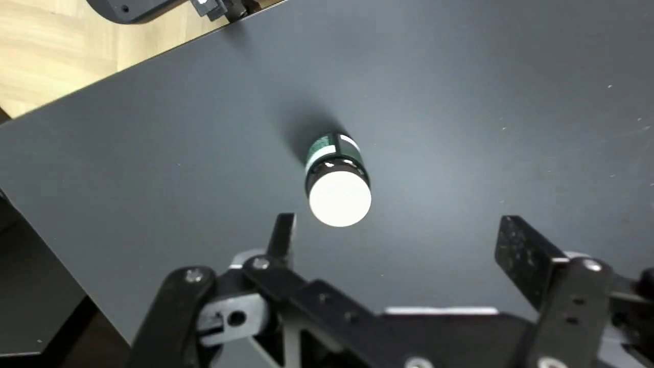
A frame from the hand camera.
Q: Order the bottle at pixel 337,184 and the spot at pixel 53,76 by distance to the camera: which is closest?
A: The bottle at pixel 337,184
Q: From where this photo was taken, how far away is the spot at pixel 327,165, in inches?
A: 13.4 inches
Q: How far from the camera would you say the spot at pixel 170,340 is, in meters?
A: 0.083 meters
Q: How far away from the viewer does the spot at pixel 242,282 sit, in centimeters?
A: 11.1 centimeters
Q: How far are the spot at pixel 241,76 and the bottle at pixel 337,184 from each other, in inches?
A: 6.9 inches
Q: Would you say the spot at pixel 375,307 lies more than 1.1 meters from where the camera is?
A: No
